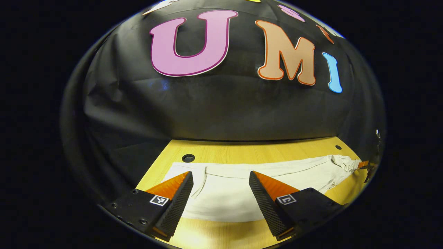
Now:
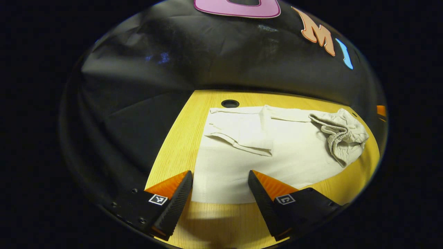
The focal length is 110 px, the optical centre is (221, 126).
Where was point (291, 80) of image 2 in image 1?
[250, 131]
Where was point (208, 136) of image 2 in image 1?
hidden
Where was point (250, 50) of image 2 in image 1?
[203, 111]
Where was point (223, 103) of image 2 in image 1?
[183, 157]
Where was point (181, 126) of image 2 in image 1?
[151, 172]
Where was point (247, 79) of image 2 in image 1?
[207, 134]
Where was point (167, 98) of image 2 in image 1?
[150, 144]
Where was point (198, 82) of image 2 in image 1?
[172, 134]
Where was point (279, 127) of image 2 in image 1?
[210, 184]
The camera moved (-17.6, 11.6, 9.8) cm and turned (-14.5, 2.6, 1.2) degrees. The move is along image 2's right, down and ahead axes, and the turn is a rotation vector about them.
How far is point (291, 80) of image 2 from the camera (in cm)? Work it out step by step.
Same point in image 1: (250, 131)
Lens distortion: too large to triangulate
Depth by eye: about 33.9 cm
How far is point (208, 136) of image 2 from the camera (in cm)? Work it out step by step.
Same point in image 1: hidden, so can't triangulate
Depth by eye: about 21.1 cm
